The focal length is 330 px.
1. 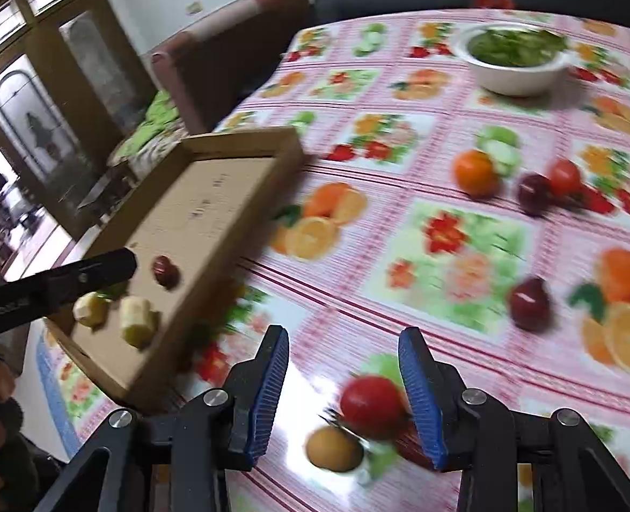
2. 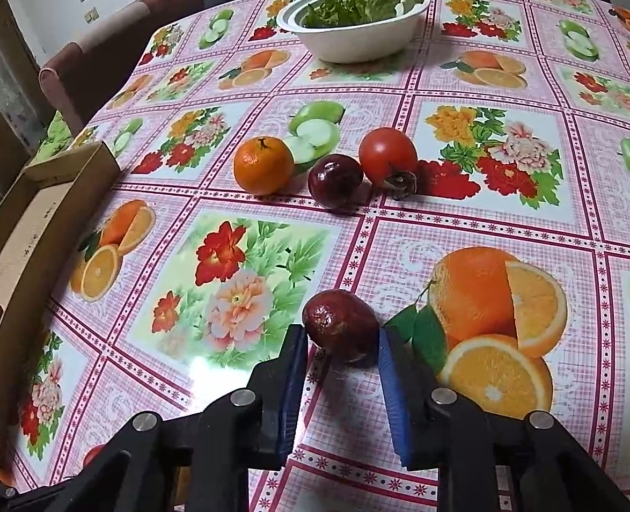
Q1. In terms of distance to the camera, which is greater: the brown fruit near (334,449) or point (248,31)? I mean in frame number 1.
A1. point (248,31)

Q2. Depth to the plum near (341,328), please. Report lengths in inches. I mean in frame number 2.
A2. 4.5 inches

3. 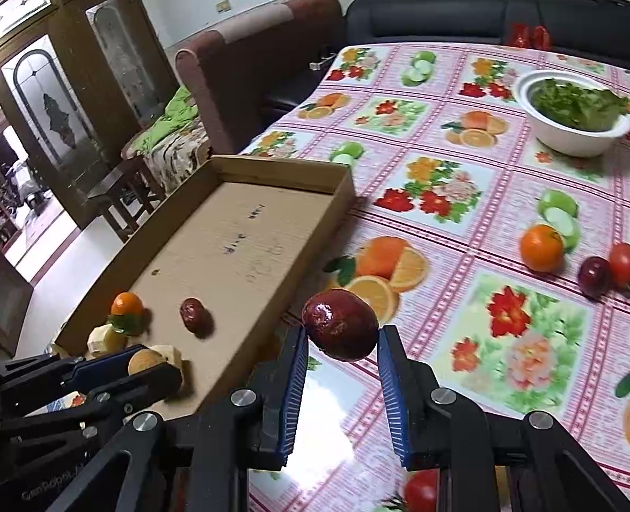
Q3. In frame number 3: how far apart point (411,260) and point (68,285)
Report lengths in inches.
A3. 101.4 inches

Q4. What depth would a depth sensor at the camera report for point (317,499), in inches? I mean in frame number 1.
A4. 5.6 inches

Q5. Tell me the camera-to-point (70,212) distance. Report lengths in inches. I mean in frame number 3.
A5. 93.8 inches

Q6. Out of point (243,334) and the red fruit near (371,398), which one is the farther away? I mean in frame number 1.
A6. point (243,334)

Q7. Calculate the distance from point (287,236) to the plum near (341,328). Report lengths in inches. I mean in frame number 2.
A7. 2.9 inches

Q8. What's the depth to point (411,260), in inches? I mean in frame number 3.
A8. 10.1 inches

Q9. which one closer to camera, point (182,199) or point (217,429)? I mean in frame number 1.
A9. point (217,429)

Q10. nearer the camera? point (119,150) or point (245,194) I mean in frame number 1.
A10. point (245,194)

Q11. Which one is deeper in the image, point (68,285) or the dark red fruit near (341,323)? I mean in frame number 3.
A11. point (68,285)

